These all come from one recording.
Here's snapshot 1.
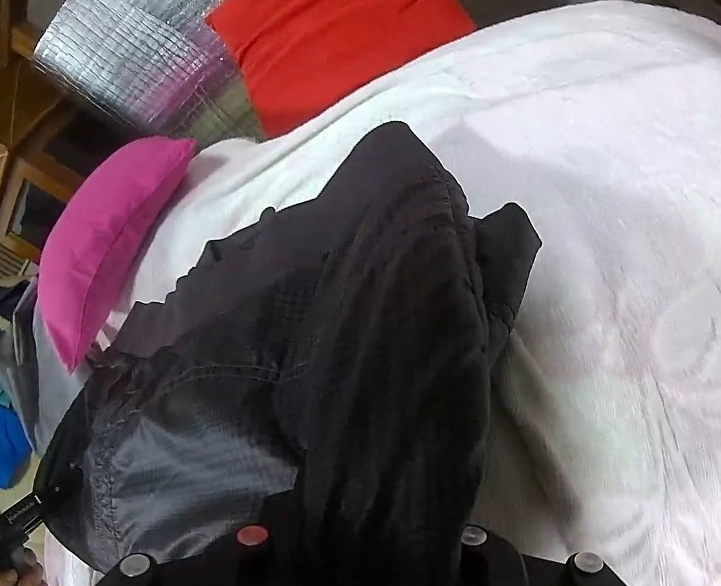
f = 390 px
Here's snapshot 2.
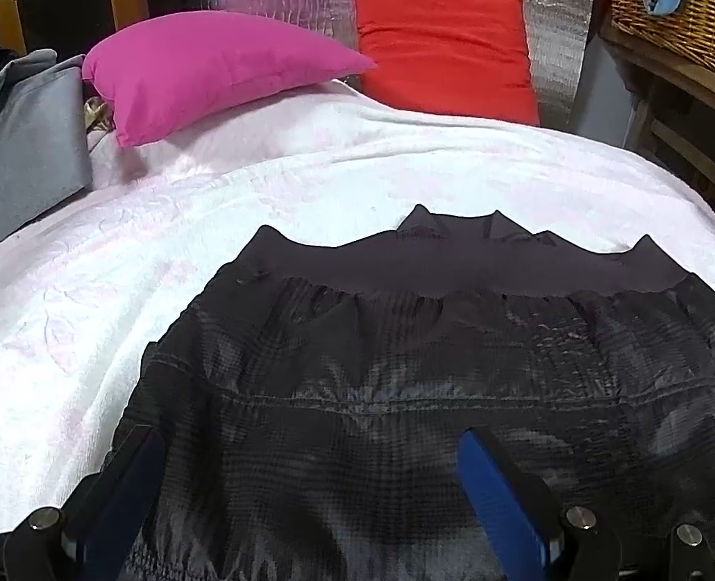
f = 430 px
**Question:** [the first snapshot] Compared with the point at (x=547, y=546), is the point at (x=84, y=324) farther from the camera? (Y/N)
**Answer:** Y

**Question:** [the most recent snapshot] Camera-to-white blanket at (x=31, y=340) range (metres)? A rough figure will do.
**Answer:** approx. 0.31 m

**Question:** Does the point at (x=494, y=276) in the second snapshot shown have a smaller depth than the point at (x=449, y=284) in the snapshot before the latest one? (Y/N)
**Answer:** N

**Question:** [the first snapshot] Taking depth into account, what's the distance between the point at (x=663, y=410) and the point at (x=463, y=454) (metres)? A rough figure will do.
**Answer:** approx. 0.12 m

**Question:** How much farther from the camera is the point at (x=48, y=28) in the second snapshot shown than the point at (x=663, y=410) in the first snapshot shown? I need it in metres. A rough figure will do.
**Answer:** 0.50 m

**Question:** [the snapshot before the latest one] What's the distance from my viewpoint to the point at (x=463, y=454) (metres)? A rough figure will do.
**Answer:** approx. 0.09 m

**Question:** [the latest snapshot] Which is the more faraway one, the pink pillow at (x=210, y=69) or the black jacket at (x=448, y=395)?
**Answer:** the pink pillow

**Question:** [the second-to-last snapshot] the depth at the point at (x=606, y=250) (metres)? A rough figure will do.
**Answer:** approx. 0.18 m

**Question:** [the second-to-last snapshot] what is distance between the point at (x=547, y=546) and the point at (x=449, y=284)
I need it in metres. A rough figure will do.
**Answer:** approx. 0.12 m

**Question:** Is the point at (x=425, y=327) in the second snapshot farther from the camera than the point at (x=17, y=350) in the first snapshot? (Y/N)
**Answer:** N

